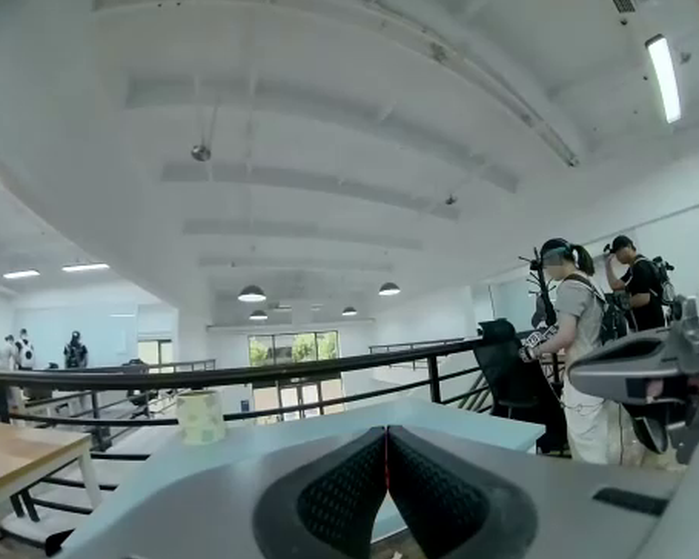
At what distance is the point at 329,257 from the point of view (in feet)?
19.548

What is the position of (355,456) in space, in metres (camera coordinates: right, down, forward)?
(0.001, 0.067, 0.073)

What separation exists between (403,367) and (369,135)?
5500 mm

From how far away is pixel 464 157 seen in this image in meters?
3.036

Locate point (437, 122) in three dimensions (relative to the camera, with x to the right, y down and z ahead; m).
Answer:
(1.040, -2.047, 2.592)

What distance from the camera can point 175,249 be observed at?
4.357 metres

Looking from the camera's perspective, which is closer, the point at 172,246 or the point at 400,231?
the point at 172,246

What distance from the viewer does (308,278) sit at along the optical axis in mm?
6496

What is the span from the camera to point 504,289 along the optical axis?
15.267 ft

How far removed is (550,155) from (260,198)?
4.806 metres

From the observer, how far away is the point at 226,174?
10.642 ft

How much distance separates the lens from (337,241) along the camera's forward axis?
17.442 ft

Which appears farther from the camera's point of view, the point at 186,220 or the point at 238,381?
the point at 186,220

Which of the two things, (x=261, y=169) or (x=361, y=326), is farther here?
(x=361, y=326)

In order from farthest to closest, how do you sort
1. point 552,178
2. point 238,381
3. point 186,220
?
point 186,220
point 552,178
point 238,381

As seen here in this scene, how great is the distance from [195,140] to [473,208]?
4906 mm

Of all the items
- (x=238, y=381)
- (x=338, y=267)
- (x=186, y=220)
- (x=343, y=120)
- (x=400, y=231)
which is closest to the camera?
(x=238, y=381)

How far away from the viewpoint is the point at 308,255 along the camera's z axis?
18.966 feet

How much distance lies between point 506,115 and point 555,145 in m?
0.813

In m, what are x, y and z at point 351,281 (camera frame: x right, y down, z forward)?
(0.040, 0.061, 6.758)

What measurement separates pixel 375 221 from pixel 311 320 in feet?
10.845

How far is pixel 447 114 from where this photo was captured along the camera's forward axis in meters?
2.452

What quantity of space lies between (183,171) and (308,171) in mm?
1853
